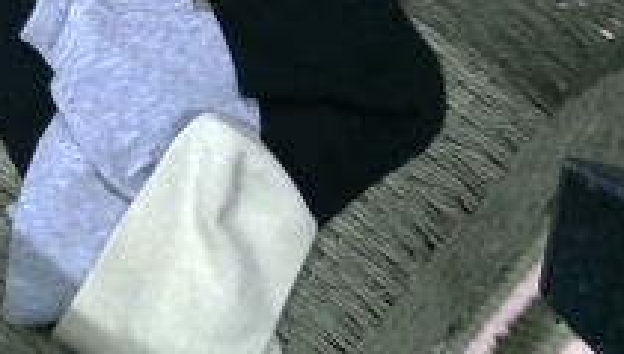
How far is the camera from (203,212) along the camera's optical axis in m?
0.250

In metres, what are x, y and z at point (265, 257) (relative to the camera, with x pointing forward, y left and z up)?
(0.261, 0.019, -0.032)

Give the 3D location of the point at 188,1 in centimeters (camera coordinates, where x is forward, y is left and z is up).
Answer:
(27.2, 5.3, 7.6)

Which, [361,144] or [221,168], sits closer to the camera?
[221,168]

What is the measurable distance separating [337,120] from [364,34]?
0.124ft

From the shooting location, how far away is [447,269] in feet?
0.853

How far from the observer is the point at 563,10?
28.4cm

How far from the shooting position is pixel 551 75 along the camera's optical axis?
0.959 ft

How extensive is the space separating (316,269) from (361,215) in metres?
0.029

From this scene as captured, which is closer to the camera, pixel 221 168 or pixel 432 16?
pixel 221 168

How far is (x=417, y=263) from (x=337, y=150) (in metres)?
0.057

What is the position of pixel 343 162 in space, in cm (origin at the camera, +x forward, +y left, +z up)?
(27.7, -1.2, 0.6)

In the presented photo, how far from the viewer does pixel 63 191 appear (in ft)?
0.788

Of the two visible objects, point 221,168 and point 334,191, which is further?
point 334,191

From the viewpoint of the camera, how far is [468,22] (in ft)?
0.949

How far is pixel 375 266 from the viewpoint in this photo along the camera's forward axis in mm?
282

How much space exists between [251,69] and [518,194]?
0.367 ft

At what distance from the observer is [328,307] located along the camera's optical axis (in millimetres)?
280

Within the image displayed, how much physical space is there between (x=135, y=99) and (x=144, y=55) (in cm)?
2.1

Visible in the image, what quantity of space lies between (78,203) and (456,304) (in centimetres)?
14.1

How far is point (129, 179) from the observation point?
244mm
